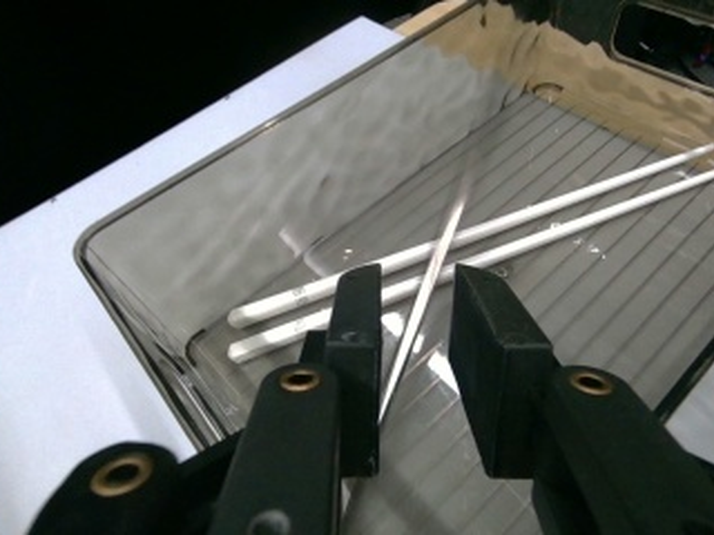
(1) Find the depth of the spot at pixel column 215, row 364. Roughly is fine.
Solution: It's roughly 21 cm from the lens.
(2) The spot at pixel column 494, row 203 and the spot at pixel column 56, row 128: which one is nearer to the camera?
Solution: The spot at pixel column 494, row 203, by the look of it.
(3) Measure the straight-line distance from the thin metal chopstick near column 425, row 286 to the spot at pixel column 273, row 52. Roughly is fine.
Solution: It comes to 31 cm.
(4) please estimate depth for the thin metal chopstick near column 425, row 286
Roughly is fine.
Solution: I'd say 21 cm.
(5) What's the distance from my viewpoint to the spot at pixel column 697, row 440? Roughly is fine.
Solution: About 16 cm.
